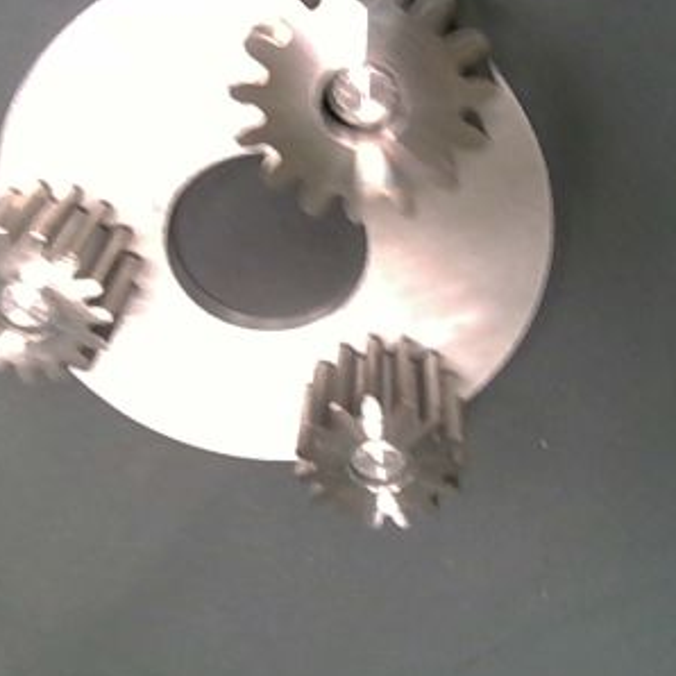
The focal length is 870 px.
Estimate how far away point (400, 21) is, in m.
0.15
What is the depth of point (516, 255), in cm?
20.6
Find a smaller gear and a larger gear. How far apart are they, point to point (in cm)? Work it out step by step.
Smaller gear: at (37, 282), depth ≈ 19.1 cm
Larger gear: at (370, 132), depth ≈ 16.3 cm
Offset across the image ≈ 7.6 cm
Depth offset = 19.1 - 16.3 = 2.8 cm
Straight-line distance = √(offset across the image² + depth offset²) = √(7.6² + 2.8²) = 8.1 cm
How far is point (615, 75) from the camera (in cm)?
18.9
